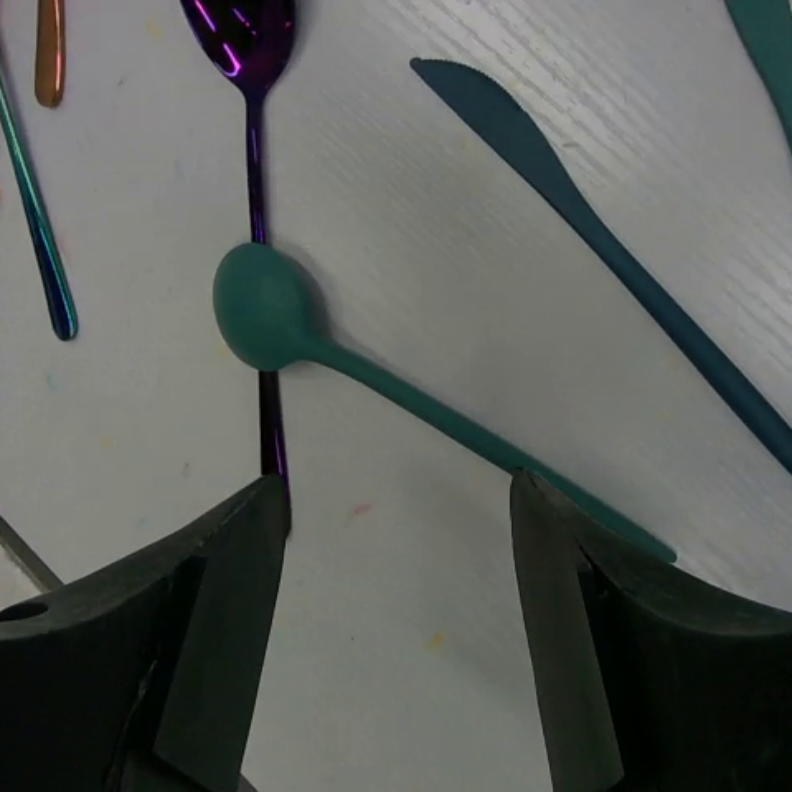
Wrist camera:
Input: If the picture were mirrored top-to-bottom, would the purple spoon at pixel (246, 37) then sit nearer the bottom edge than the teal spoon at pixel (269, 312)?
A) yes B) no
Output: A
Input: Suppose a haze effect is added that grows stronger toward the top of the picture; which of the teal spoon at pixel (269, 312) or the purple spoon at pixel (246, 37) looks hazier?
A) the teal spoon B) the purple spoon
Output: B
